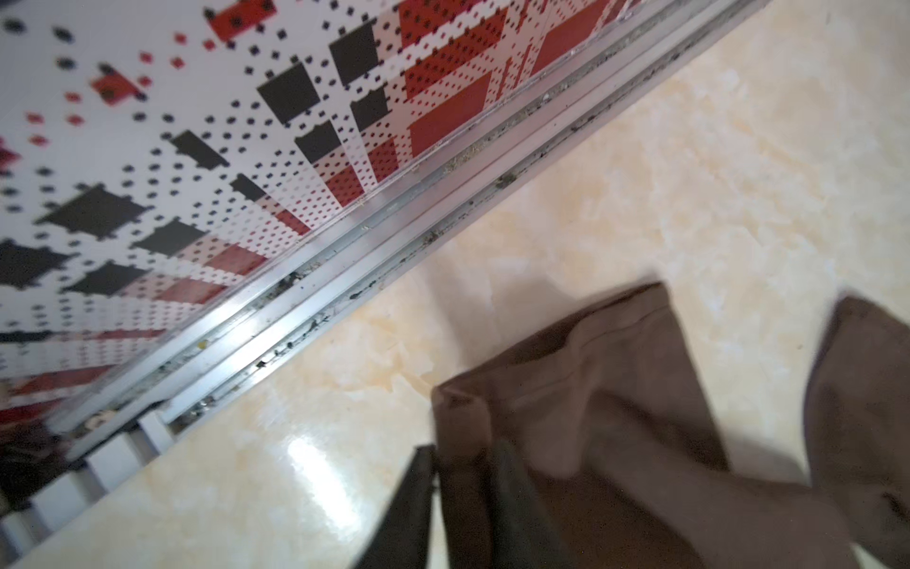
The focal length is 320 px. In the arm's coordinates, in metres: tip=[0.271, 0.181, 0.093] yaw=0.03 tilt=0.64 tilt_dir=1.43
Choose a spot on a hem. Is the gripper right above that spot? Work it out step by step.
Hem: pixel (621, 319)
Spot straight below the gripper: (440, 403)
Gap right in the image ≈ 0.101 m
Gap up in the image ≈ 0.044 m
Image right, in the arm's axes = (cos(yaw), sin(yaw)) = (cos(0.03), sin(0.03)) = (1.000, 0.030)
Image up, in the arm's axes = (-sin(yaw), cos(yaw)) = (-0.030, 1.000)
Move = gap right * image right + gap up * image up = 0.101 * (1.000, 0.030) + 0.044 * (-0.030, 1.000) = (0.100, 0.047) m
Target = tip + move = (0.271, 0.181) + (0.100, 0.047) = (0.371, 0.228) m
Length of the move = sqrt(0.100^2 + 0.047^2) = 0.110 m
Lined up (within 0.02 m)? 0.110 >= 0.02, so no
